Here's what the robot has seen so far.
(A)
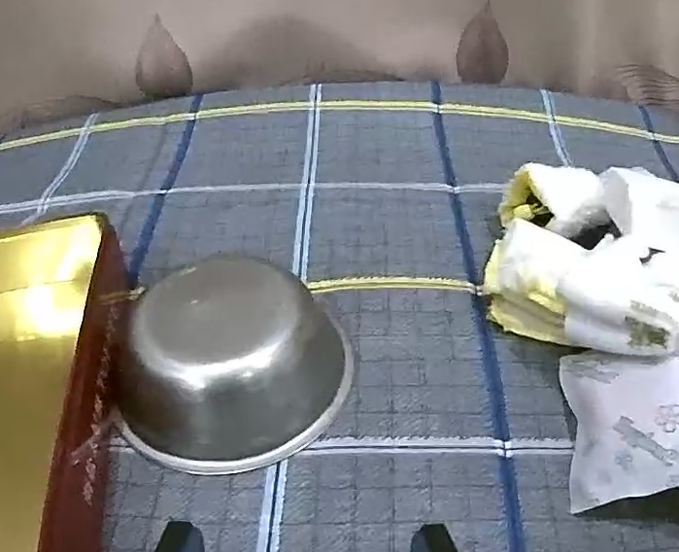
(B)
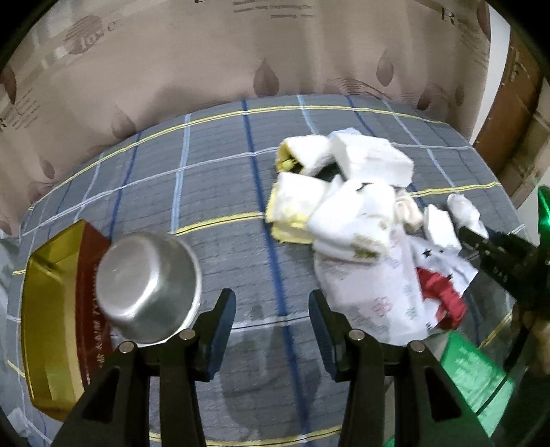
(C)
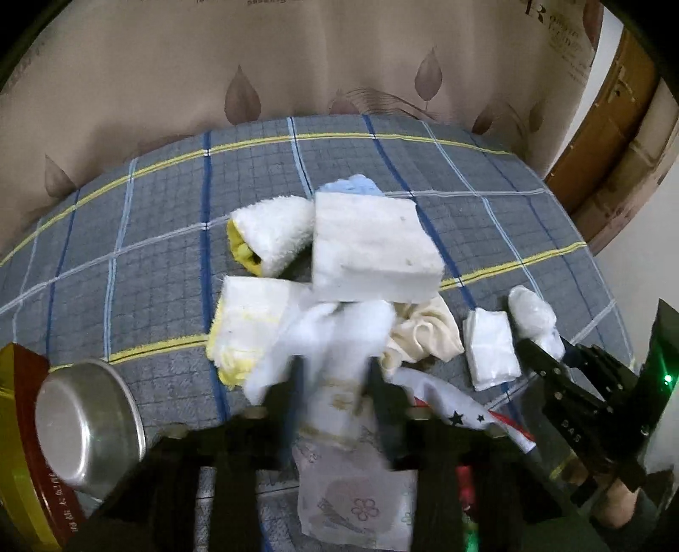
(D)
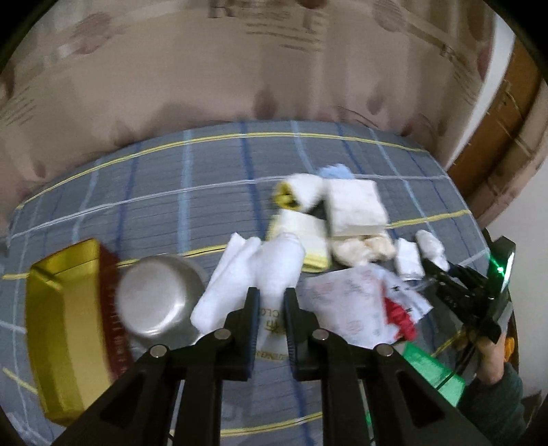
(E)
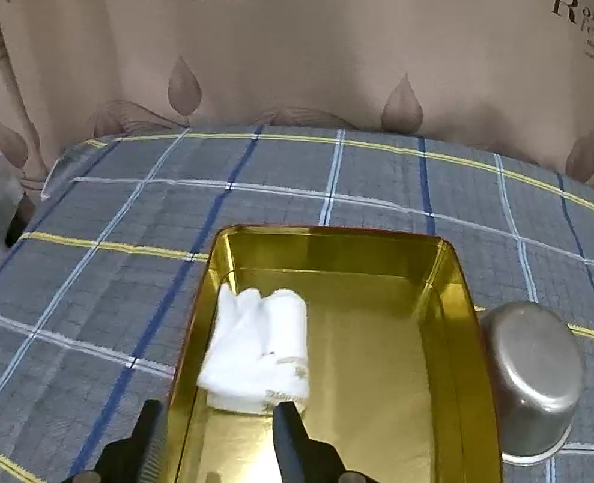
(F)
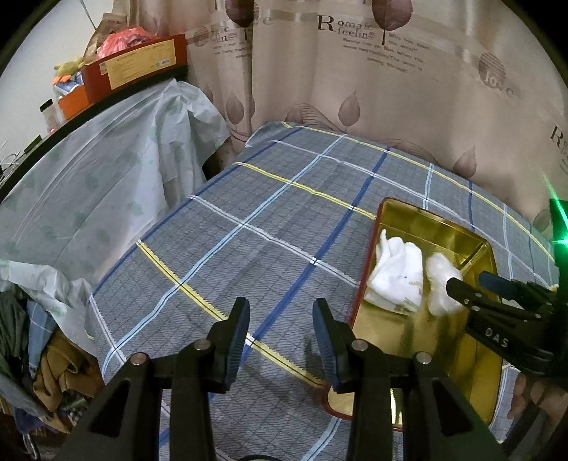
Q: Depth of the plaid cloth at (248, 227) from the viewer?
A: It's 271 millimetres away.
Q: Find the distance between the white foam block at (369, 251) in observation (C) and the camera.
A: About 130 millimetres from the camera.
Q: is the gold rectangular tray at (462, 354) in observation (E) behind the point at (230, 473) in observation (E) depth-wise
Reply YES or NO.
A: YES
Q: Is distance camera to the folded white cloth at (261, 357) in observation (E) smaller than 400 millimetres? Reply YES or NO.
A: YES
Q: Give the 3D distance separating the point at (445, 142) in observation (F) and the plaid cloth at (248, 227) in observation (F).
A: Close to 421 millimetres.
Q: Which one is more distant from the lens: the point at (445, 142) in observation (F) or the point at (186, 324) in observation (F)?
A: I'd go with the point at (445, 142) in observation (F).
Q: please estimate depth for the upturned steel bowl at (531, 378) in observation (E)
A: 186 millimetres.
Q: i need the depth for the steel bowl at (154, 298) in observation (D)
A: I'd say 178 millimetres.
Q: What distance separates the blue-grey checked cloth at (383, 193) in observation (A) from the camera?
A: Looks like 416 millimetres.
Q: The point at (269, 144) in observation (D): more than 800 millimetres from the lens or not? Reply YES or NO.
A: NO
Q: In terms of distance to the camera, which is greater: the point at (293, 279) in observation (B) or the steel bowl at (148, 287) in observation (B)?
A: I'd go with the point at (293, 279) in observation (B).
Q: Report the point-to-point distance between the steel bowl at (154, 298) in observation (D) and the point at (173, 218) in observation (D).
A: The distance is about 128 millimetres.
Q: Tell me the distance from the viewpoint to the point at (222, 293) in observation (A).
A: The point at (222, 293) in observation (A) sits about 279 millimetres away.
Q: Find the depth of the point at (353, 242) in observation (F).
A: It's about 253 millimetres away.
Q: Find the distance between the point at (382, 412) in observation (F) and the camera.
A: That's 42 millimetres.
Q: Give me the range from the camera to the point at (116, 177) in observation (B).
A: 275 millimetres.
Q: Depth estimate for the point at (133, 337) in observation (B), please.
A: Somewhere near 150 millimetres.
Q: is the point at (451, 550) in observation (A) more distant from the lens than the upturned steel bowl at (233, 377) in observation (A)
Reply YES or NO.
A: NO
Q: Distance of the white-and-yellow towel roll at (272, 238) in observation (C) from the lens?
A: Roughly 156 millimetres.
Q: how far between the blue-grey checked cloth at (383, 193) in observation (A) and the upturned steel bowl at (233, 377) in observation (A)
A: Just about 211 millimetres.
